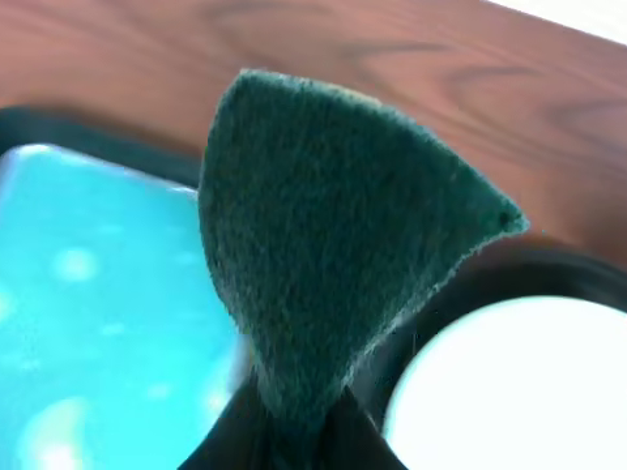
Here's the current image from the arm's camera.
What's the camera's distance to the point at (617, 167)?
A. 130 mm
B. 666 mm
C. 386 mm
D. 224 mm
C.
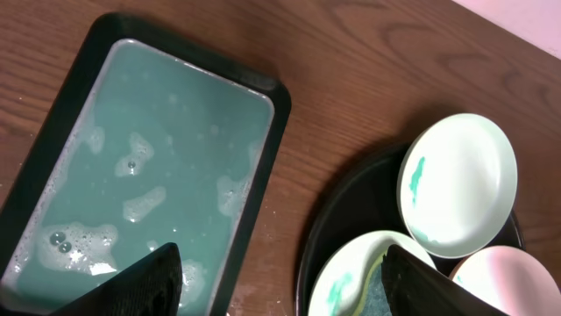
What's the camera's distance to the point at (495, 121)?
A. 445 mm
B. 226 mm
A.
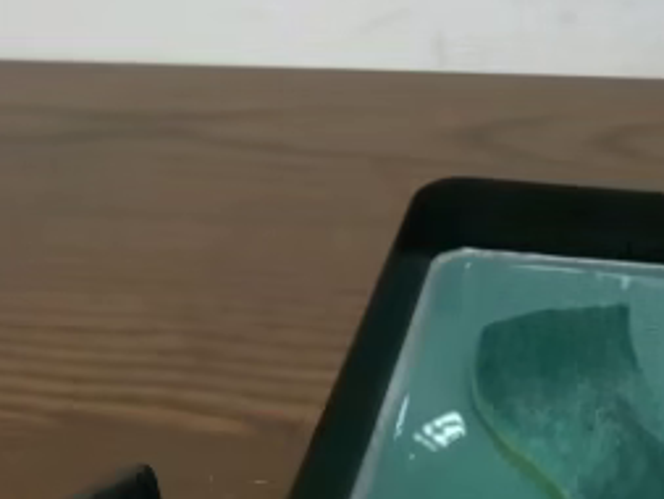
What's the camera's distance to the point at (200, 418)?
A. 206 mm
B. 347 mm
B.
